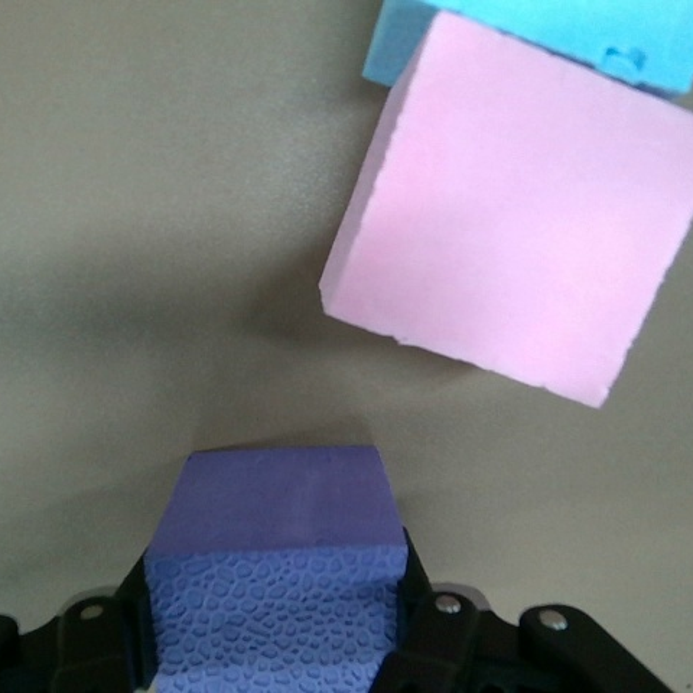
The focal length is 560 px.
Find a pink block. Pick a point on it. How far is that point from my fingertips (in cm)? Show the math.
Where the fingertips would meet: at (282, 552), depth ≈ 16.4 cm
Pink block: at (527, 211), depth ≈ 10.9 cm
Forward = object depth − fingertip depth = 10.9 − 16.4 = -5.5 cm
Right of the fingertips ≈ 5.1 cm
Down from the fingertips ≈ -8.7 cm
Distance = √(forward² + right² + down²) = √((-5.5)² + 5.1² + (-8.7)²) = 11.5 cm
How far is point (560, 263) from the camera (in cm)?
11.1
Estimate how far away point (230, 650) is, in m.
0.126
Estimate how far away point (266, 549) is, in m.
0.127
